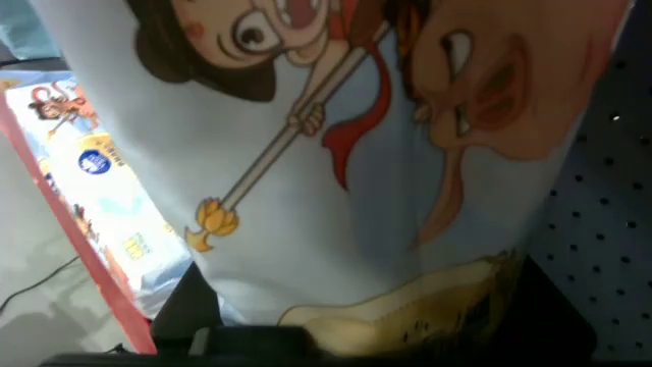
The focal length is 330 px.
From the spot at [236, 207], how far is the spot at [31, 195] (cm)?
140.4 cm.
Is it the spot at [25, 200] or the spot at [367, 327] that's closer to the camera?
The spot at [367, 327].
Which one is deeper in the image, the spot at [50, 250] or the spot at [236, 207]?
The spot at [50, 250].
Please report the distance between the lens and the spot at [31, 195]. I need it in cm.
108.9 cm.
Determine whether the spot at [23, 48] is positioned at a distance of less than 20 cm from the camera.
No.
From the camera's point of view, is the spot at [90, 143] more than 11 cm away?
Yes.
